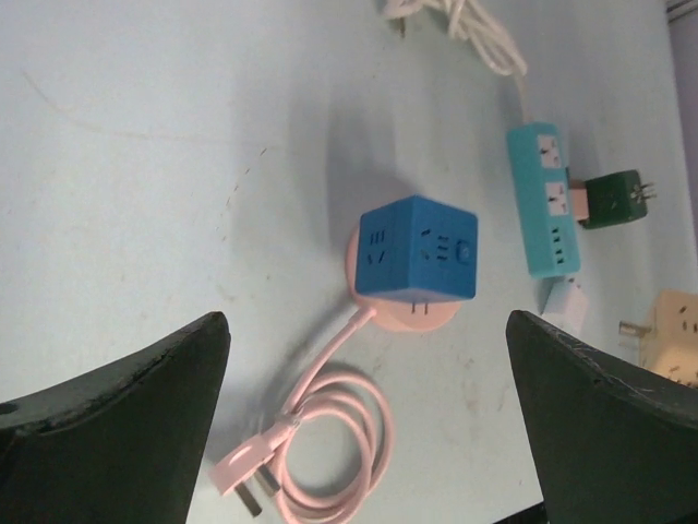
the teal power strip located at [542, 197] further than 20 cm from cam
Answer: yes
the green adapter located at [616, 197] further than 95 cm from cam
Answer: no
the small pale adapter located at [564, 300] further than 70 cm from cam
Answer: no
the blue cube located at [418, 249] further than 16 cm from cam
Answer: yes
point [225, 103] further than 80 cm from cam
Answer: no
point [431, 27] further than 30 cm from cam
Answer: yes
